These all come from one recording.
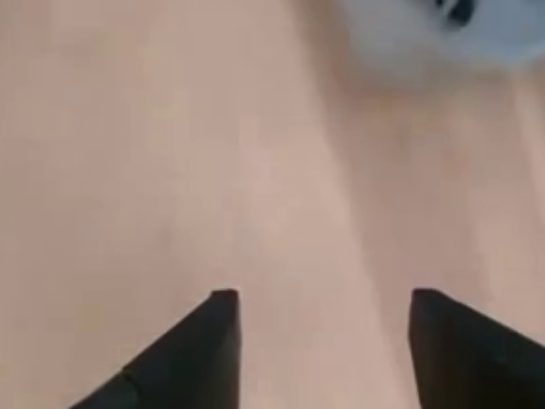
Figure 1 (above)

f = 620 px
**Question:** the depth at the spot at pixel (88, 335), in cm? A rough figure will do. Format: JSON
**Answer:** {"result_cm": 24}

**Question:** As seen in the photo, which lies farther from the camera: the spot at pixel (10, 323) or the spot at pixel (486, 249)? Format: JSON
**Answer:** {"result": "spot at pixel (486, 249)"}

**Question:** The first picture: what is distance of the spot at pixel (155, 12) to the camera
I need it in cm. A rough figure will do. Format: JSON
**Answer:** {"result_cm": 25}

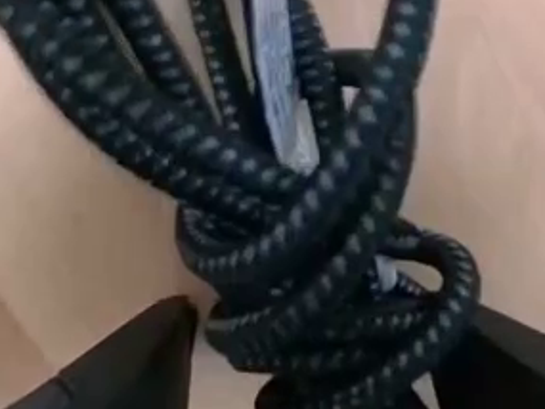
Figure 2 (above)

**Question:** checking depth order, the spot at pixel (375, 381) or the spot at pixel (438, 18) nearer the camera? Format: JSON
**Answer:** {"result": "spot at pixel (375, 381)"}

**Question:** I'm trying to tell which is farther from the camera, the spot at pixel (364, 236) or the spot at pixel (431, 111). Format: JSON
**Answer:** {"result": "spot at pixel (431, 111)"}

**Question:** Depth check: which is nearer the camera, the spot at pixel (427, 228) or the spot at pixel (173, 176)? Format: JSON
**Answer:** {"result": "spot at pixel (173, 176)"}

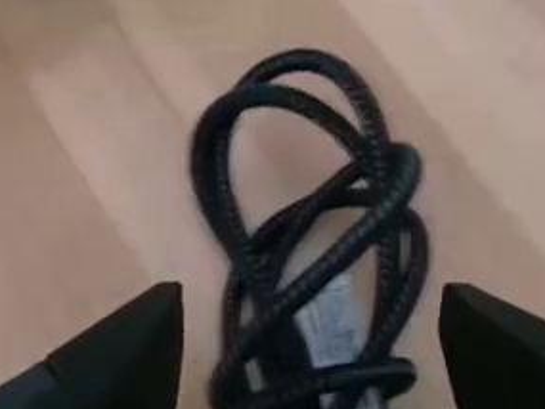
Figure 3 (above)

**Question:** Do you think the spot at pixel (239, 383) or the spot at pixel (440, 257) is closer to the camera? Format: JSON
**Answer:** {"result": "spot at pixel (239, 383)"}

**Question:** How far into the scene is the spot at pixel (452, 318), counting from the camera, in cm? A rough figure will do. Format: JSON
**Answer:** {"result_cm": 10}

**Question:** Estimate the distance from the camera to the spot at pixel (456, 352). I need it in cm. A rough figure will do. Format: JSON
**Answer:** {"result_cm": 10}

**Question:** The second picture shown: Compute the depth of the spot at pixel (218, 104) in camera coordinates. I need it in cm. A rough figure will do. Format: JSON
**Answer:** {"result_cm": 9}

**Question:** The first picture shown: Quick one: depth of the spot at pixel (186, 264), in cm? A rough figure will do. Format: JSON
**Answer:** {"result_cm": 24}

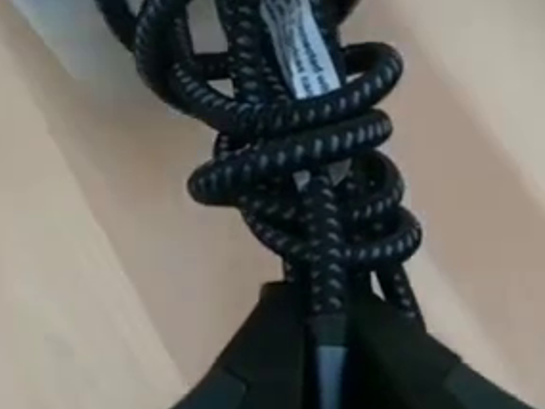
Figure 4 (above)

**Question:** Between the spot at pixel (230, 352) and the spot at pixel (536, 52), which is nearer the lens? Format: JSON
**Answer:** {"result": "spot at pixel (230, 352)"}

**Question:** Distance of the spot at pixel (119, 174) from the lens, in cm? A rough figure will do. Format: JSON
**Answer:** {"result_cm": 22}

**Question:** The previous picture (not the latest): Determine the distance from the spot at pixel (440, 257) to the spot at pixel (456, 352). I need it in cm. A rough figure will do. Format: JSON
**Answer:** {"result_cm": 7}

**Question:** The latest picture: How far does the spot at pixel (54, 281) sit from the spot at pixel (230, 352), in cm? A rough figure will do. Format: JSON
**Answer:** {"result_cm": 15}

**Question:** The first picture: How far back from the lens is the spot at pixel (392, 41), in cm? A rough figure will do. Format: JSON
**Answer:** {"result_cm": 25}

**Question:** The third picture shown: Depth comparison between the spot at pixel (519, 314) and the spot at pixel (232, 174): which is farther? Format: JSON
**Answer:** {"result": "spot at pixel (232, 174)"}

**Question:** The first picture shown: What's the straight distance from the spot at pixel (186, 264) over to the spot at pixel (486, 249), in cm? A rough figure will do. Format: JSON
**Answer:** {"result_cm": 13}

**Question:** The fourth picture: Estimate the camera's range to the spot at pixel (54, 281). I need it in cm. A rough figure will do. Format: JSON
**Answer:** {"result_cm": 21}

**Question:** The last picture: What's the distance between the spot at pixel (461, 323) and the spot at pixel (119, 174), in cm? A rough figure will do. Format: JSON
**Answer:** {"result_cm": 13}

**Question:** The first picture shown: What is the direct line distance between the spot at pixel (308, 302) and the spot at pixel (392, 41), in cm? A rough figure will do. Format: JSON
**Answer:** {"result_cm": 11}

